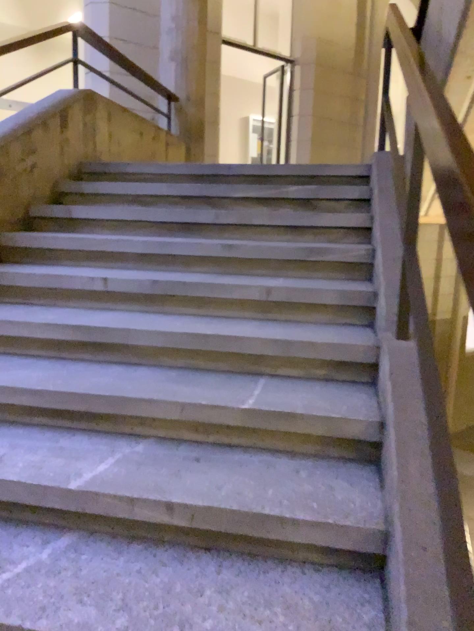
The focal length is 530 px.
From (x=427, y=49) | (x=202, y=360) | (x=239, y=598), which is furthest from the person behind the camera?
(x=427, y=49)

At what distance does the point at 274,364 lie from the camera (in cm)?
200

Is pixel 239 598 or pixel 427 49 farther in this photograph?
pixel 427 49

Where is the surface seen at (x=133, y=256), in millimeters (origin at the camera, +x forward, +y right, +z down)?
(2719, -527, -268)

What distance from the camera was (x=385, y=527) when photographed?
1.29 m

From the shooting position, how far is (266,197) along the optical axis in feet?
9.98

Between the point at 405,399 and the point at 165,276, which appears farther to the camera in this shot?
the point at 165,276

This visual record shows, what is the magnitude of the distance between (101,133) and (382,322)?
2.95 m

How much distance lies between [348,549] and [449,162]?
97 centimetres

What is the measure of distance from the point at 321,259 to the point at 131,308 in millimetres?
928

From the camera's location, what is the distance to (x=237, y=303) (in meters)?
2.33

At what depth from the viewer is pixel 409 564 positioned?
1.16m

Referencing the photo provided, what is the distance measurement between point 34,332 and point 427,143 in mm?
1614

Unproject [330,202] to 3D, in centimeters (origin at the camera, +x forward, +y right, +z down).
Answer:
(292, 52, -59)

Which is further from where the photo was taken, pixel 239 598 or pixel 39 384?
pixel 39 384

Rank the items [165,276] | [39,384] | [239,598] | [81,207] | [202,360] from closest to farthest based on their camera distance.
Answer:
[239,598] → [39,384] → [202,360] → [165,276] → [81,207]

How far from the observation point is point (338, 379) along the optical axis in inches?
74.9

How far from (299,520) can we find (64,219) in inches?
85.8

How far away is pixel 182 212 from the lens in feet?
9.55

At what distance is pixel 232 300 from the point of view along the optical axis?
2.34 m

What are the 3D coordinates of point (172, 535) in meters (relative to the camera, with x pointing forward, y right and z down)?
(1.45, -0.17, 0.62)

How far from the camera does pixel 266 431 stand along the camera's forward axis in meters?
1.68

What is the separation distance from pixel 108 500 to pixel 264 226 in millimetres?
1794
